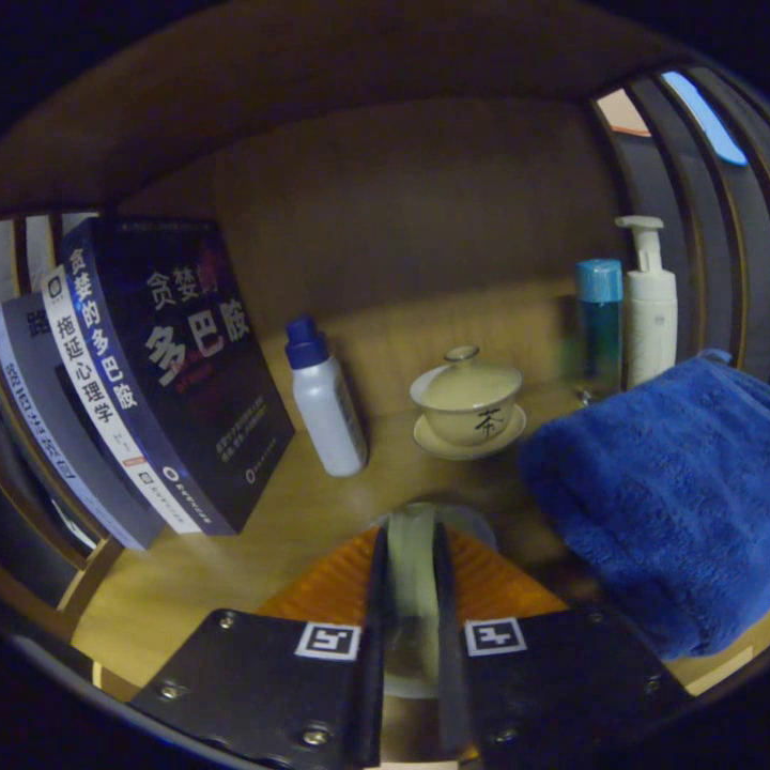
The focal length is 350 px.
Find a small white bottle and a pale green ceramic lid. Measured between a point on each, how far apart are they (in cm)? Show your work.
Small white bottle: at (321, 388), depth ~ 23.0 cm
Pale green ceramic lid: at (473, 383), depth ~ 23.1 cm
Gap across the image ~ 10.2 cm
Depth gap = 23.1 - 23.0 = 0.1 cm
Total distance = sqrt(gap across the image**2 + depth gap**2) = sqrt(10.2**2 + 0.1**2) = 10.2 cm
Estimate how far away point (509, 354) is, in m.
0.33
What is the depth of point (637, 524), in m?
0.11
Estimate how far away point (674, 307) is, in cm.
21.7
